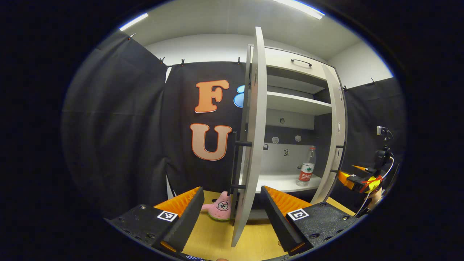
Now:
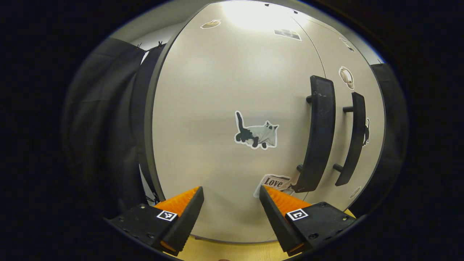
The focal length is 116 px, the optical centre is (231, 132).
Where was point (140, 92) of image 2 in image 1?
[169, 109]
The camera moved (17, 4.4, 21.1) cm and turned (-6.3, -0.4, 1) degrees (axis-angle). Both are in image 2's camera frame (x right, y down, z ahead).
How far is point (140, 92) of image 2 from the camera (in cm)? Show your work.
Same point in image 1: (169, 109)
Lens distortion: too large to triangulate
Estimated depth ≈ 62.0 cm
